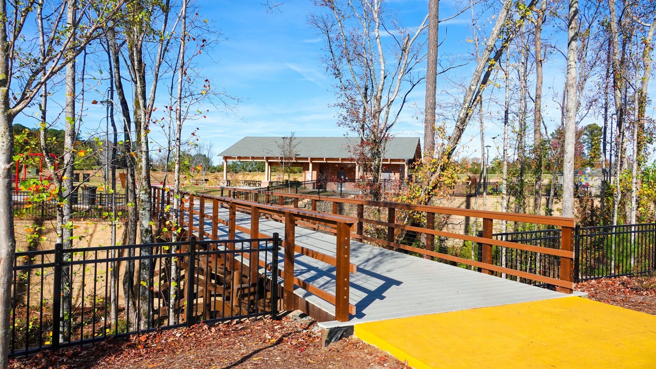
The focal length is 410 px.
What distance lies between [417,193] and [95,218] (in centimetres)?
1482

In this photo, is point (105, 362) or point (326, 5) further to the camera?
point (326, 5)

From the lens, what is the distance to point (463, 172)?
556 inches

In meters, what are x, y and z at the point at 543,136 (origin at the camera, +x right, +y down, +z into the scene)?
(11.29, -2.52, 21.77)

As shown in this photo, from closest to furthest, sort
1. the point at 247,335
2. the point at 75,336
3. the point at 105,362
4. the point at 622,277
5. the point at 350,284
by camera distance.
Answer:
the point at 105,362
the point at 247,335
the point at 350,284
the point at 622,277
the point at 75,336

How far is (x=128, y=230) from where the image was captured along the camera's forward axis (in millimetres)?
11016

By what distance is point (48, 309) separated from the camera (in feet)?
51.9

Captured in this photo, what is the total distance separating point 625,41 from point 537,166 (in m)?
6.29

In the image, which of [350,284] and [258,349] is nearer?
[258,349]

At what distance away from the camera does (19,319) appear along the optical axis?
14.0 metres

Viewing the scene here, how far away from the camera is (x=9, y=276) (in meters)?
3.19

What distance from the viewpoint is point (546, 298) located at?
5.58 meters

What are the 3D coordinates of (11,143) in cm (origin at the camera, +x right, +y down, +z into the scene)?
(-247, -32, 323)

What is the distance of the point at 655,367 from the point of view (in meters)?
3.34

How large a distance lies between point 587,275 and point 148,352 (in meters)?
10.3

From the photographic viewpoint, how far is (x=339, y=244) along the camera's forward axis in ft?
15.1

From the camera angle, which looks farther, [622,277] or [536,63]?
[536,63]

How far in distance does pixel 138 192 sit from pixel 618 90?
17.8 meters

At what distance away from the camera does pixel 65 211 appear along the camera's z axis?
1047 cm

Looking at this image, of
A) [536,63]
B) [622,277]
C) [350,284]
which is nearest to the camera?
[350,284]

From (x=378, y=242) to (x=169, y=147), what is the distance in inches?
206

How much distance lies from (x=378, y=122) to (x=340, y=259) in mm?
11013

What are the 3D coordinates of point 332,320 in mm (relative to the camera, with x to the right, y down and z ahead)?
(44, 1497, 4559)
